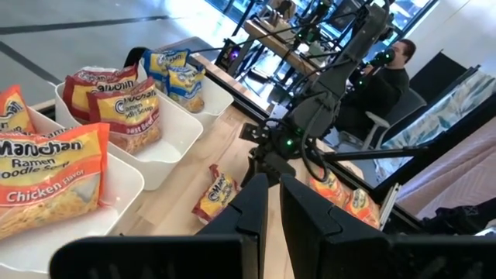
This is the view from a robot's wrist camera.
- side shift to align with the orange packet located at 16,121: 26.7 cm left
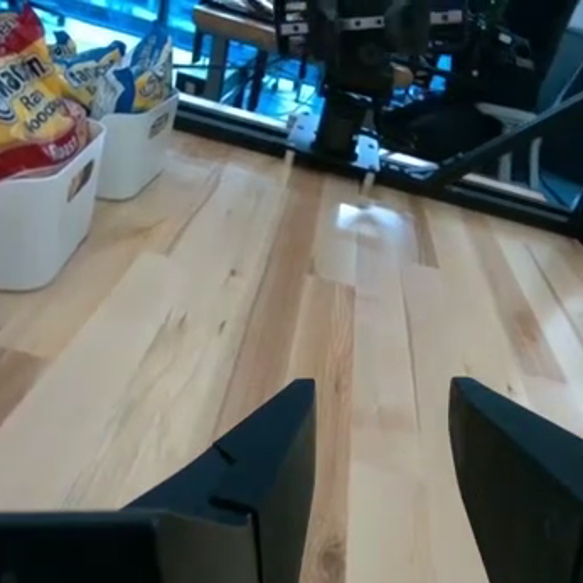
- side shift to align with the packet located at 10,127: 19.9 cm left
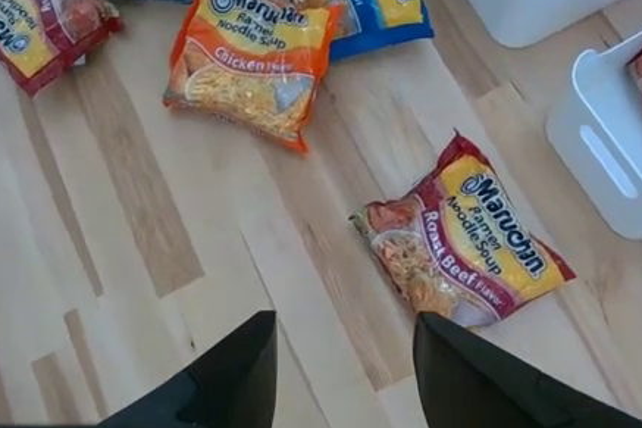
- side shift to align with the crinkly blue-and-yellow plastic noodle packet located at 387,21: 5.7 cm right
